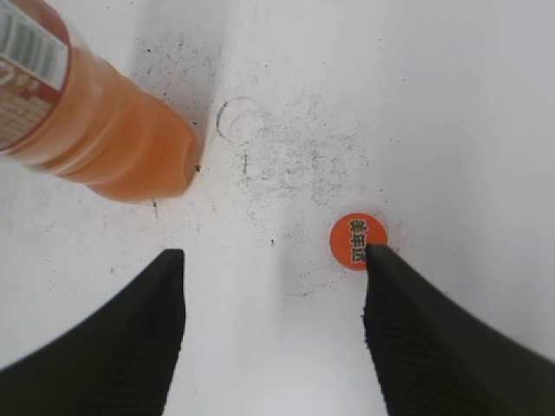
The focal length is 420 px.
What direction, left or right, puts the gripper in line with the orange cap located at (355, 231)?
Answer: right
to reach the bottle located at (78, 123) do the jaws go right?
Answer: no
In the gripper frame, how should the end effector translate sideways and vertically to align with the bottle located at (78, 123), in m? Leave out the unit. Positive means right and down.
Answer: (-0.069, -0.032)
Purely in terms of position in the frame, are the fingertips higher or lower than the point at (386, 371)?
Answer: higher
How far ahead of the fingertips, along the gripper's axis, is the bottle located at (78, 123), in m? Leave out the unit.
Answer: 0.052
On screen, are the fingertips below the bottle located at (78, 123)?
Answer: yes
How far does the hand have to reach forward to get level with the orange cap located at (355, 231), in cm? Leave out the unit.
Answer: 8.5
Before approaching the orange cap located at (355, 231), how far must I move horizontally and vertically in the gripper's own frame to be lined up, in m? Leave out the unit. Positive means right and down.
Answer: (0.042, 0.034)
